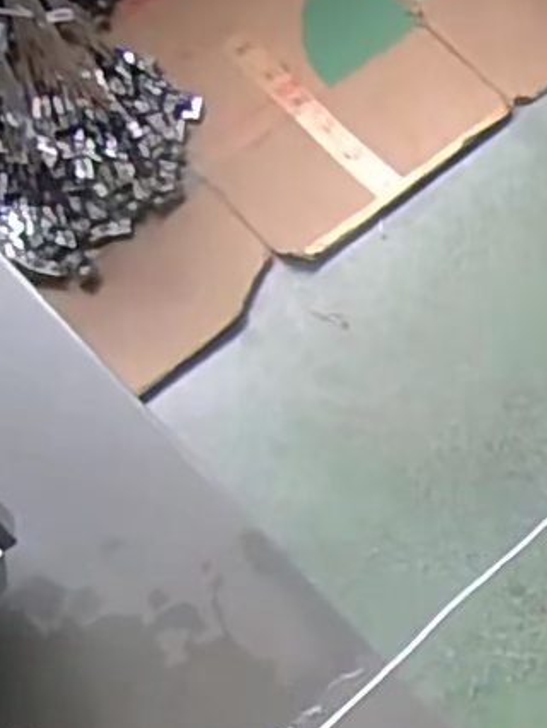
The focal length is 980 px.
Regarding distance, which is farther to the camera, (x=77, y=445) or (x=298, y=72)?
(x=298, y=72)

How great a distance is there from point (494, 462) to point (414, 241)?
0.372 metres

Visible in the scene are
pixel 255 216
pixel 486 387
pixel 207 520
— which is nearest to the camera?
pixel 207 520

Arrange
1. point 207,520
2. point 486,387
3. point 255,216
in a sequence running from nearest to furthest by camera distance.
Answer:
point 207,520, point 486,387, point 255,216

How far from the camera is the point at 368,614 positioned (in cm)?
129.9

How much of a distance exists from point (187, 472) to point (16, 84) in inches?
46.16

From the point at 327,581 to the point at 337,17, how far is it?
3.072ft

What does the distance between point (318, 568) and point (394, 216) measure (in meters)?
0.557

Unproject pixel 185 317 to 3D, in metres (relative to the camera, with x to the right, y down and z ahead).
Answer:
(-0.135, -0.072, 1.586)

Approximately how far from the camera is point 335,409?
4.571 ft

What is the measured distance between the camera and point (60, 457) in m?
0.596

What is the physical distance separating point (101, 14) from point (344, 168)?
520 mm

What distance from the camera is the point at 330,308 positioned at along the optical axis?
1.472m

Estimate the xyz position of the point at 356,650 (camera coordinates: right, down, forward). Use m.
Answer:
(0.046, 0.160, 0.537)

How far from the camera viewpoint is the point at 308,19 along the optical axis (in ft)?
5.468

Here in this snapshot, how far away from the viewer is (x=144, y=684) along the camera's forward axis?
21.25 inches

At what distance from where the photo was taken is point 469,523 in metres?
1.326

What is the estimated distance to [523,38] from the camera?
160.0cm

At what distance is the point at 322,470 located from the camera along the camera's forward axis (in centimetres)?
135.6

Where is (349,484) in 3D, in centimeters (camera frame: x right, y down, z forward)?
(10.5, 16.7, 134.8)

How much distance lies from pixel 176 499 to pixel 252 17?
1.351m

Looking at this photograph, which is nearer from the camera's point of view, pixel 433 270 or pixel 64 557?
pixel 64 557

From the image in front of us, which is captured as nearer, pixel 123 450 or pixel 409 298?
pixel 123 450
